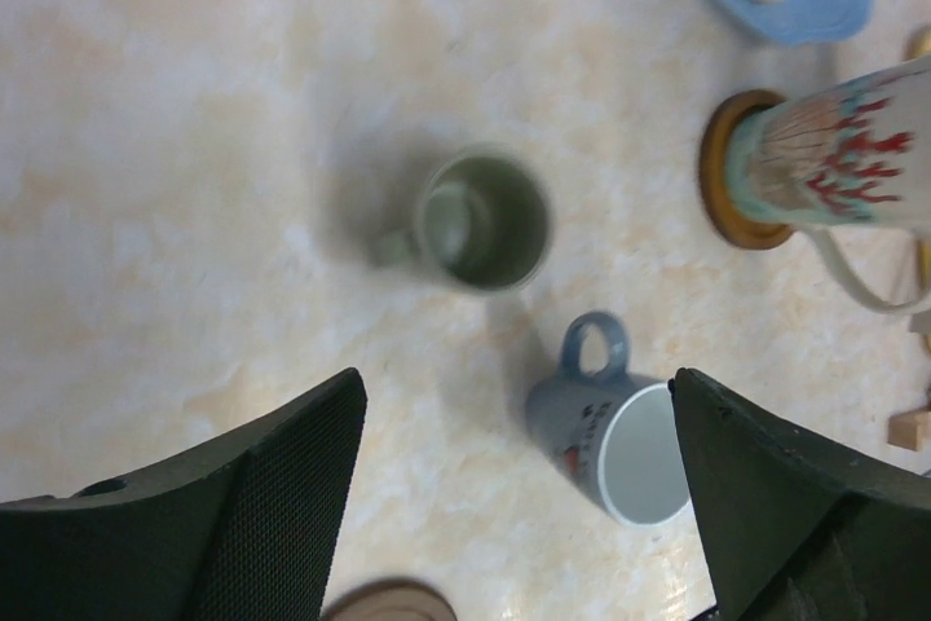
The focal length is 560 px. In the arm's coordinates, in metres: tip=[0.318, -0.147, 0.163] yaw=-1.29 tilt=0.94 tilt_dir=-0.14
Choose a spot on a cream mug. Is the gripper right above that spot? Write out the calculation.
Cream mug: at (861, 154)
Where the gripper would land: (377, 338)
Offset right in the picture: about 0.220 m
Offset up in the picture: about 0.094 m
Picture right, in the arm's axes = (cos(yaw), sin(yaw)) = (cos(-1.29), sin(-1.29)) = (0.277, -0.961)
Picture up, in the arm's axes = (-sin(yaw), cos(yaw)) = (0.961, 0.277)
Move = offset right * picture right + offset up * picture up = 0.220 * (0.277, -0.961) + 0.094 * (0.961, 0.277) = (0.151, -0.185) m
New position = tip + move = (0.318, -0.147) + (0.151, -0.185) = (0.469, -0.332) m
Distance to move = sqrt(0.151^2 + (-0.185)^2) = 0.239 m
Lined up (within 0.02 m)? 0.239 >= 0.02, so no
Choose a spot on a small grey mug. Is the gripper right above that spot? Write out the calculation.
Small grey mug: at (599, 414)
Where the gripper would land: (377, 338)
Offset right in the picture: about 0.079 m
Offset up in the picture: about -0.031 m
Picture right, in the arm's axes = (cos(yaw), sin(yaw)) = (cos(-1.29), sin(-1.29)) = (0.277, -0.961)
Picture up, in the arm's axes = (-sin(yaw), cos(yaw)) = (0.961, 0.277)
Move = offset right * picture right + offset up * picture up = 0.079 * (0.277, -0.961) + (-0.031) * (0.961, 0.277) = (-0.008, -0.085) m
New position = tip + move = (0.318, -0.147) + (-0.008, -0.085) = (0.310, -0.232) m
Distance to move = sqrt((-0.008)^2 + (-0.085)^2) = 0.085 m
Lined up (within 0.02 m)? 0.085 >= 0.02, so no
